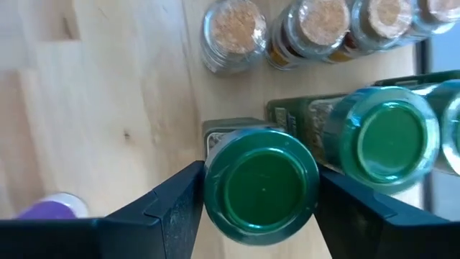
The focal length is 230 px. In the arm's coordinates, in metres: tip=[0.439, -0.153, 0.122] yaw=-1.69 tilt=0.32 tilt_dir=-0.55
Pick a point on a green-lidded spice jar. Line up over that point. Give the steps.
Green-lidded spice jar: at (260, 183)
Spot straight below the gripper: (256, 169)
Error right in the picture ≈ -0.004 m
Error up in the picture ≈ 0.001 m
Picture right, in the arm's axes = (cos(yaw), sin(yaw)) = (cos(-1.69), sin(-1.69)) = (-0.119, -0.993)
Picture up, in the arm's axes = (-sin(yaw), cos(yaw)) = (0.993, -0.119)
Move = error right · picture right + error up · picture up = -0.004 · (-0.119, -0.993) + 0.001 · (0.993, -0.119) = (0.001, 0.004) m
New position = tip + move = (0.439, -0.153) + (0.001, 0.004) = (0.440, -0.149) m
Distance to move = √(0.001² + 0.004²) = 0.004 m
Lined up already (within 0.02 m)? 0.004 < 0.02, so yes
